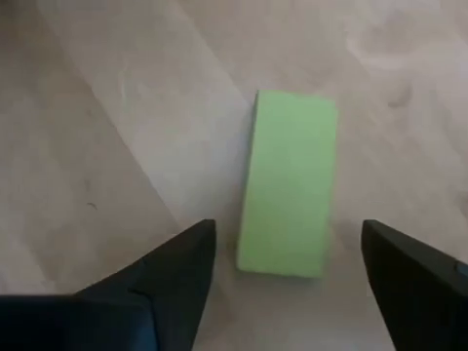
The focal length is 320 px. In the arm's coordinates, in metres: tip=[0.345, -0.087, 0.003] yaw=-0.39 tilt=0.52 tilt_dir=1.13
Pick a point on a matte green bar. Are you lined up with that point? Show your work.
Matte green bar: at (289, 249)
Spot straight below the gripper: (289, 230)
Offset right in the picture ≈ -0.001 m
Offset up in the picture ≈ -0.006 m
Picture right, in the arm's axes = (cos(yaw), sin(yaw)) = (cos(-0.39), sin(-0.39)) = (0.925, -0.380)
Picture up, in the arm's axes = (-sin(yaw), cos(yaw)) = (0.380, 0.925)
Move = offset right × picture right + offset up × picture up = -0.001 × (0.925, -0.380) + (-0.006) × (0.380, 0.925) = (-0.003, -0.005) m
Goal = tip + move = (0.345, -0.087) + (-0.003, -0.005) = (0.342, -0.092) m
Distance to move = √((-0.003)² + (-0.005)²) = 0.006 m
Lined up (within 0.02 m)? 0.006 < 0.02, so yes
